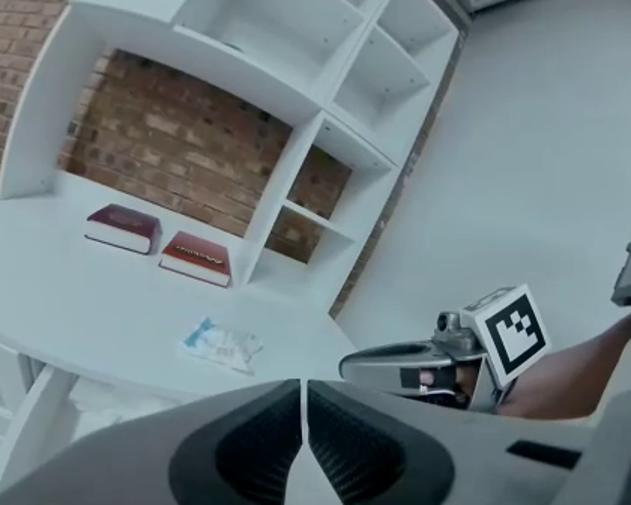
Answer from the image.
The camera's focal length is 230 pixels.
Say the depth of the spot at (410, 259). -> about 90.6 centimetres
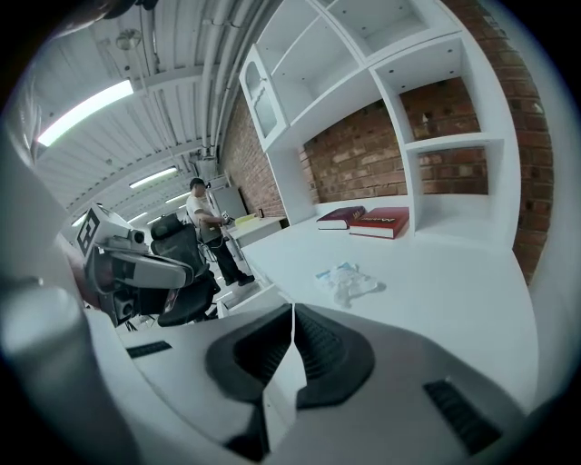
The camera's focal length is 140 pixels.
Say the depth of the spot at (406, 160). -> about 26.9 centimetres
